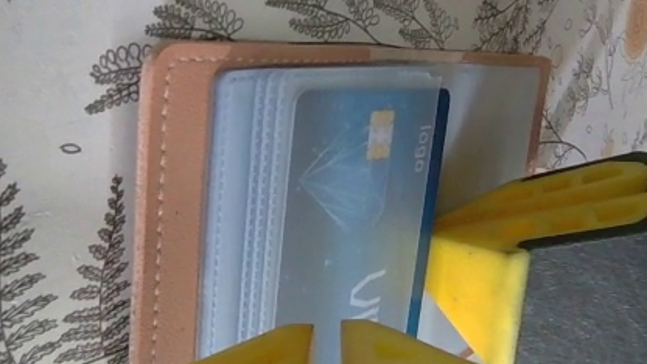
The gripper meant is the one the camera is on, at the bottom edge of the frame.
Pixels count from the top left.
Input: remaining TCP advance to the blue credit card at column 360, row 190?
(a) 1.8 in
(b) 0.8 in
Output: a
